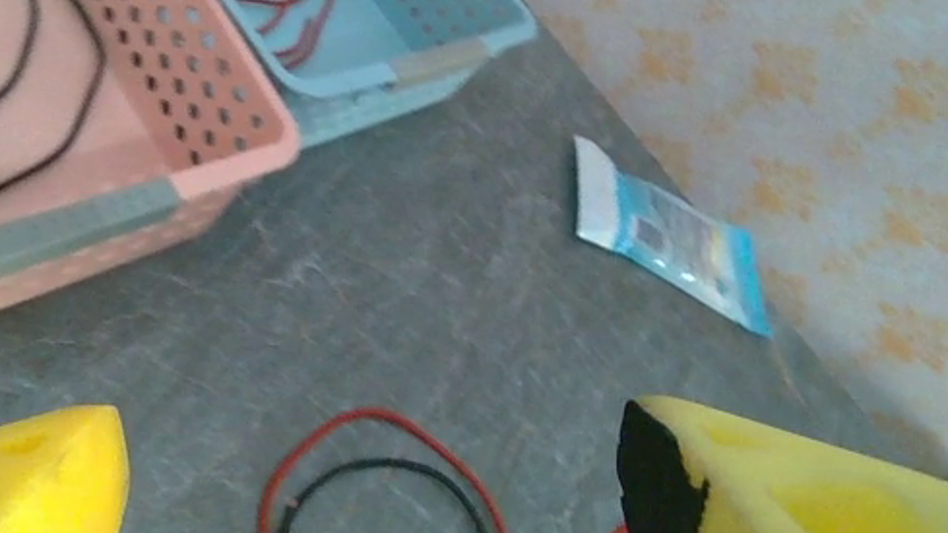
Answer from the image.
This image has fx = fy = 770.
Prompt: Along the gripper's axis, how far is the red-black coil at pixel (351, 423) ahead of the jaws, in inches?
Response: Approximately 7.3 in

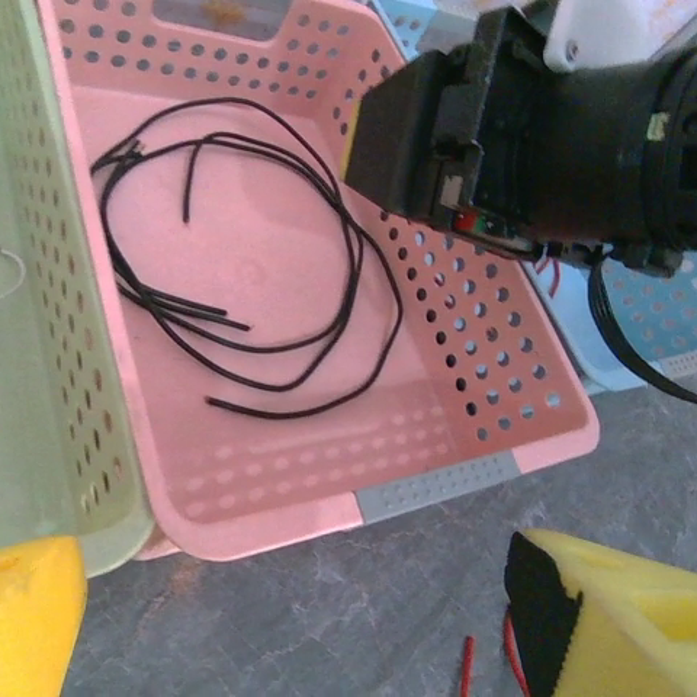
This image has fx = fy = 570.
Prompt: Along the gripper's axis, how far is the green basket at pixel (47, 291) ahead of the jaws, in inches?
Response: Approximately 5.9 in

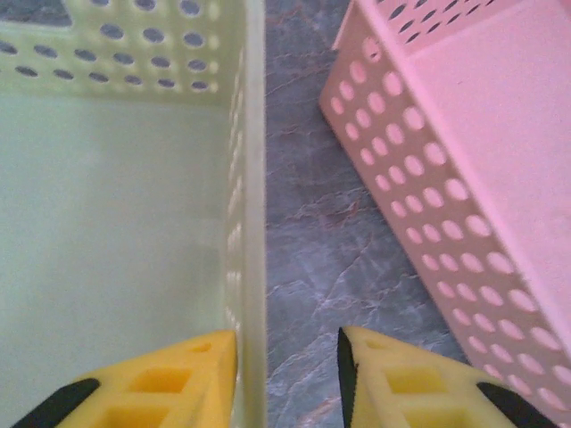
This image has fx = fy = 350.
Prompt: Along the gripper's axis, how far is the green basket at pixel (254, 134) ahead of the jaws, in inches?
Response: Approximately 1.1 in

